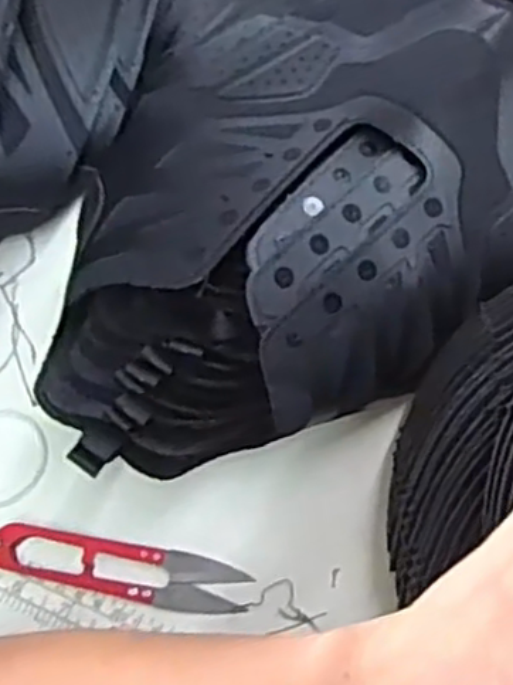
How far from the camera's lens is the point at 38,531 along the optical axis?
1.413 feet

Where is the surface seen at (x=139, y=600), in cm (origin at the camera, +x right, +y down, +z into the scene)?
(-5.2, 11.8, 41.1)

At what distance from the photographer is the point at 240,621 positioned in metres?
0.40

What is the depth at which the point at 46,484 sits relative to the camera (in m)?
0.45

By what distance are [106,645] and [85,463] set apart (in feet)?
0.38

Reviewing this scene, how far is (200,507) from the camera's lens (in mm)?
426

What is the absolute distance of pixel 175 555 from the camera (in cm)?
41.9

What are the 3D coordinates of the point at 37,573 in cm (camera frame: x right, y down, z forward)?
(-10.0, 10.8, 42.8)

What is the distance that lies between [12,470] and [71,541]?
53mm

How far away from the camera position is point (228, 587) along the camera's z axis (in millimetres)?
409

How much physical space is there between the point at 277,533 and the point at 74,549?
94 mm

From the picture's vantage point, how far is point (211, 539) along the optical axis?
16.53 inches

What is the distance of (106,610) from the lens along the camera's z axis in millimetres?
415

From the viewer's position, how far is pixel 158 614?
0.41 meters

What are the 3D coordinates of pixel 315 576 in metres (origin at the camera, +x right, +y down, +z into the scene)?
(0.027, 0.107, 0.403)
